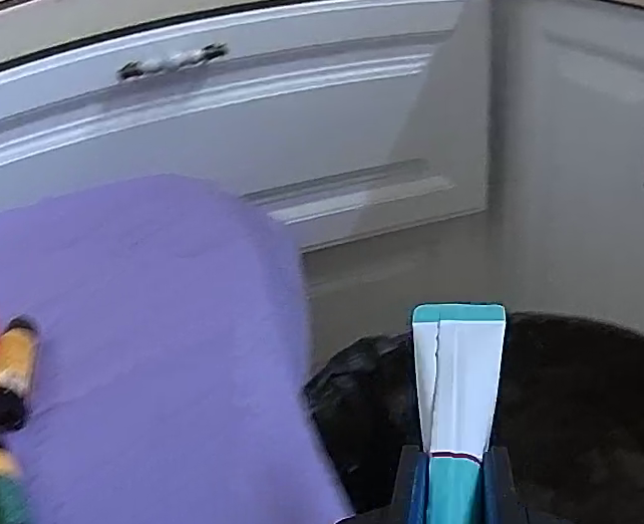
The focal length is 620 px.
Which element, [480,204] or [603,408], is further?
[480,204]

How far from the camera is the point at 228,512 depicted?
0.630 feet

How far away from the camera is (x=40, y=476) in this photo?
218 mm

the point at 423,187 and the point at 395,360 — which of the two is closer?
the point at 395,360

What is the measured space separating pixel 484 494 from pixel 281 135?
642 mm

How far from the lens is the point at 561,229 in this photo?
72.0 cm

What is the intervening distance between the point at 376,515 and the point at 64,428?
19.1 centimetres

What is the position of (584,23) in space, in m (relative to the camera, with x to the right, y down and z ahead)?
(0.265, -0.260, 0.580)

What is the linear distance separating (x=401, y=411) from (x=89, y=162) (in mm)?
467

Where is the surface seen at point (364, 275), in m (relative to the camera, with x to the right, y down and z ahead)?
(0.061, 0.019, 0.893)

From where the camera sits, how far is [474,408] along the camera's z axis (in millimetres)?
119

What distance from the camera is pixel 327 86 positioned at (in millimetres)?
700

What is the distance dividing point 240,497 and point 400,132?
2.026 feet

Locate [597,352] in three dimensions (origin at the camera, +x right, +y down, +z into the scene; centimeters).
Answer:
(17.7, 5.8, 37.0)

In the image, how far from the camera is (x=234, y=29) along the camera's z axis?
0.644 metres

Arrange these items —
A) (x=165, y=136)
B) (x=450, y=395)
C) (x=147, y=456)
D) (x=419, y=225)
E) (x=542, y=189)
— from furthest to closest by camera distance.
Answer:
1. (x=419, y=225)
2. (x=542, y=189)
3. (x=165, y=136)
4. (x=147, y=456)
5. (x=450, y=395)

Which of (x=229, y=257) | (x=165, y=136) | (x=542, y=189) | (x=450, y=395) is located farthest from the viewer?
(x=542, y=189)

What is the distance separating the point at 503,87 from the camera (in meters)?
0.774

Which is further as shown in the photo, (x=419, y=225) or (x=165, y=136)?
(x=419, y=225)

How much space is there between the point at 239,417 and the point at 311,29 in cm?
53.8

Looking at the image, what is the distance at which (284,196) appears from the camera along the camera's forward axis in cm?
75.4

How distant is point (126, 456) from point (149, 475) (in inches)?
0.62

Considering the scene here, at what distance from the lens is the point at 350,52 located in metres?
0.690
